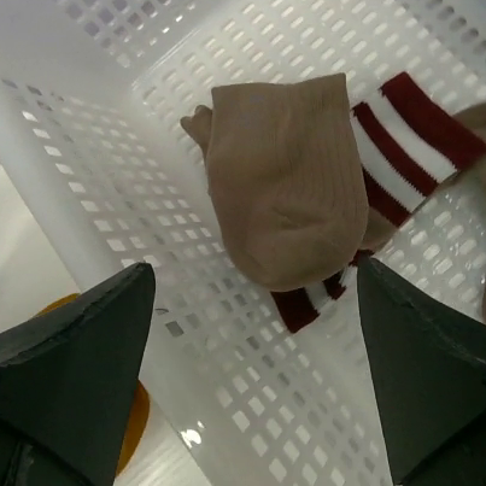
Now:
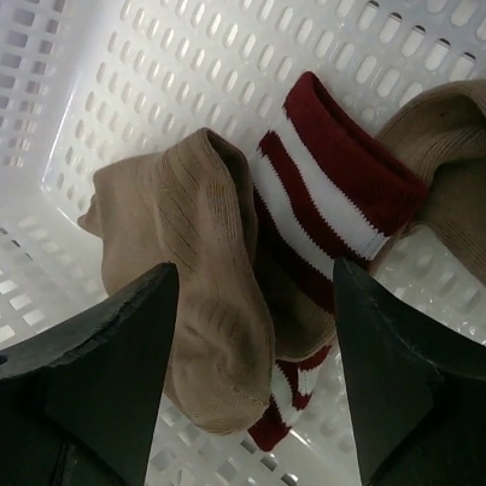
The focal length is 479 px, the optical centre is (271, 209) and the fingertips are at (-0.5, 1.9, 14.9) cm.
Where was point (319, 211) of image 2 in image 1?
[404, 151]
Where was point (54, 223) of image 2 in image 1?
[136, 120]
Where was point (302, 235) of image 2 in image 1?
[384, 165]
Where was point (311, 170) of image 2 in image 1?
[401, 129]
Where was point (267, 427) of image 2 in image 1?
[303, 308]
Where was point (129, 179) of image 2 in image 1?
[256, 94]
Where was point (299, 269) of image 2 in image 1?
[373, 190]
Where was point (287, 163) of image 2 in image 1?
[376, 124]
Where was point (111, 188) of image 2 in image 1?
[233, 99]
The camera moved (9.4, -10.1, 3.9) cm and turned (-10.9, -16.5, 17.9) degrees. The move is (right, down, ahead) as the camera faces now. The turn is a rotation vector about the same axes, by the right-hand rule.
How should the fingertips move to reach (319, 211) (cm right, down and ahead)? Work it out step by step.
Same point in image 1: (404, 151)
Lens distortion: small
With the camera's turn undone = (404, 151) rotated by (10.9, 16.5, -17.9) degrees = (535, -29)
Parallax in y = -29 - 211 = -240 px
Pixels from centre = -29 - 209 = -238 px
Depth = (focal length * move down - pixels from centre * move ahead) / parallax = (479 * (-10.1) - (-238) * 3.9) / (-240) = (-4837.9 - (-928.2)) / (-240) = -3909.7 / (-240) = 16.3 cm
Right of the camera = (x - centre x) * depth / focal length = (319 - 271) * 16.3 / 479 = 1.6 cm
Down from the camera = (y - centre y) * depth / focal length = (211 - 209) * 16.3 / 479 = 0.1 cm
From the fingertips = (right, down, depth) - fingertips = (1.6, 0.1, 16.3) - (-0.5, 1.9, 14.9) = (2.1, -1.8, 1.4) cm
Between the fingers? no
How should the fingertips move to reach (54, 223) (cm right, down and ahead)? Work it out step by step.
Same point in image 1: (136, 120)
Lens distortion: small
With the camera's turn undone = (136, 120) rotated by (10.9, 16.5, -17.9) degrees = (238, 54)
Parallax in x = 238 - 54 = 184 px
Pixels from centre = 238 - 271 = -33 px
Depth = (focal length * move right - pixels from centre * move ahead) / parallax = (479 * 9.4 - (-33) * 3.9) / 184 = (4502.6 - (-128.7)) / 184 = 4631.3 / 184 = 25.2 cm
Right of the camera = (x - centre x) * depth / focal length = (54 - 271) * 25.2 / 479 = -11.4 cm
Down from the camera = (y - centre y) * depth / focal length = (223 - 209) * 25.2 / 479 = 0.7 cm
From the fingertips = (right, down, depth) - fingertips = (-11.4, 0.7, 25.2) - (-0.5, 1.9, 14.9) = (-10.9, -1.2, 10.3) cm
Between the fingers? no
